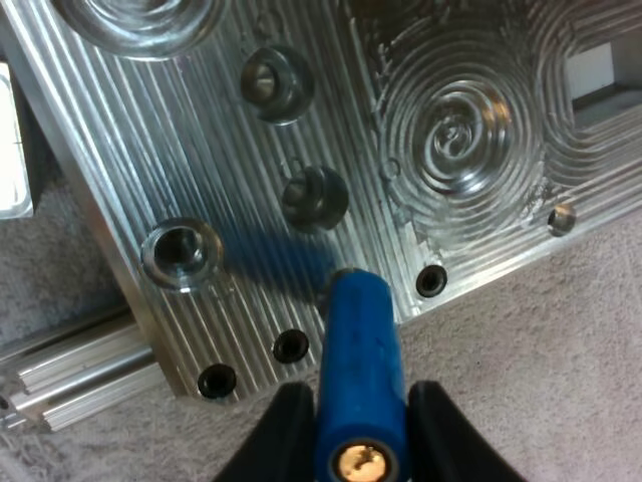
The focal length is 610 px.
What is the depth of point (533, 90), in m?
0.175
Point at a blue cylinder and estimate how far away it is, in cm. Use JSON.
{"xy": [362, 392], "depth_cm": 10.1}
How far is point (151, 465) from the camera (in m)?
0.230
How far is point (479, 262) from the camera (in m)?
0.186
